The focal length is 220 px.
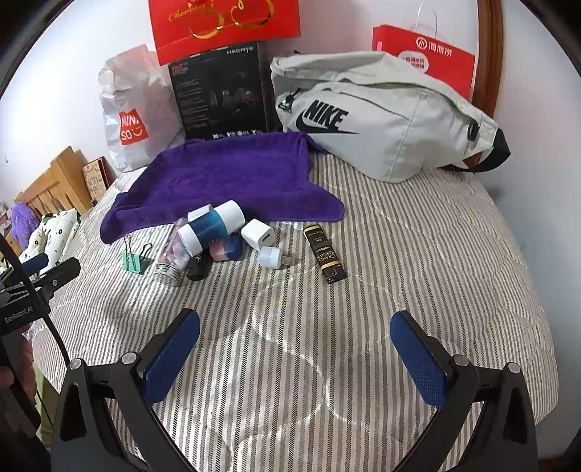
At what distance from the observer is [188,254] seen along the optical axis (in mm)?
247

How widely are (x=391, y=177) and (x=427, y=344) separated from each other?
31.6 centimetres

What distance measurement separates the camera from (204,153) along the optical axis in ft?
1.37

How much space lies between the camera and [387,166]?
31.2 cm

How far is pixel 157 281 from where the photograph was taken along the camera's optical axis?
0.809ft

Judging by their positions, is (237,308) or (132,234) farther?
(132,234)

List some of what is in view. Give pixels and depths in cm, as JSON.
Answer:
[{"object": "small white plug", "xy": [272, 257], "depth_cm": 23.6}, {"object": "dark lighter", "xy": [325, 256], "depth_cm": 24.3}, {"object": "white charger cube", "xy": [258, 234], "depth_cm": 25.0}, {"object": "blue-and-white bottle", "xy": [212, 225], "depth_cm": 23.4}, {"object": "grey Nike bag", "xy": [381, 113], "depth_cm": 26.4}]

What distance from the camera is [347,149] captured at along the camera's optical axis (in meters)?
0.34

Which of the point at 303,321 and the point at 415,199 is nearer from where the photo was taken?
the point at 303,321

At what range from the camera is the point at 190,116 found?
1.387ft

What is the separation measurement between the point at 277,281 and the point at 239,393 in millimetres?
124

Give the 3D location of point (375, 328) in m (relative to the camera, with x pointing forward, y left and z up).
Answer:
(0.196, -0.077, -0.078)

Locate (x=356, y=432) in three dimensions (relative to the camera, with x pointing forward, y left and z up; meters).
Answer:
(0.135, -0.051, -0.157)

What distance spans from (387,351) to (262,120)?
0.49m

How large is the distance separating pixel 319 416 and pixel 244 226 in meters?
0.22

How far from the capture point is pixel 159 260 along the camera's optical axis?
0.23m

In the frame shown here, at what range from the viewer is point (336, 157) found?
0.40m

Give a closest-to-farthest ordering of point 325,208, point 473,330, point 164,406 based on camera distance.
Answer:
point 164,406
point 473,330
point 325,208
